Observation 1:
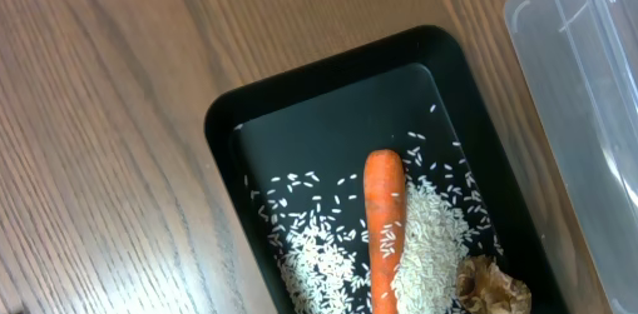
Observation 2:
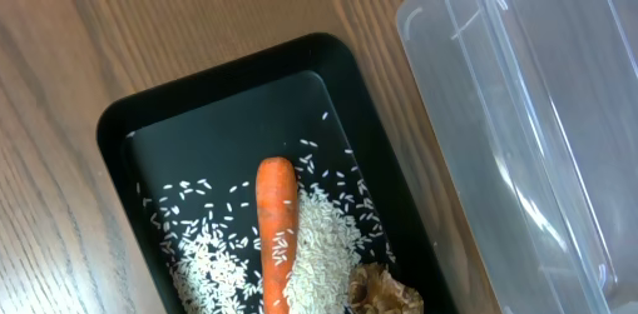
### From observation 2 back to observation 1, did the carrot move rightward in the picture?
yes

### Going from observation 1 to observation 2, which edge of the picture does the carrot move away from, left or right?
right

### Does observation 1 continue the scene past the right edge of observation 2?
no

